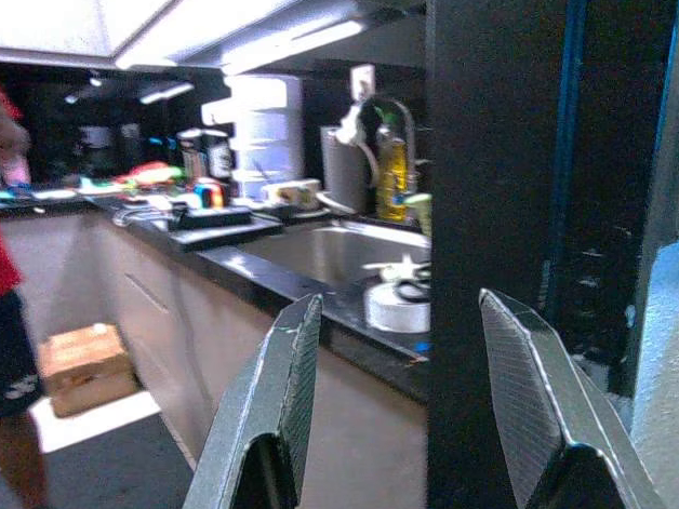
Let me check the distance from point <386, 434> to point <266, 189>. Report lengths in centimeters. 79.0
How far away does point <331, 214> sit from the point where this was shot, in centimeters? 104.0
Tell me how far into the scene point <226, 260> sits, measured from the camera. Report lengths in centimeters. 75.0
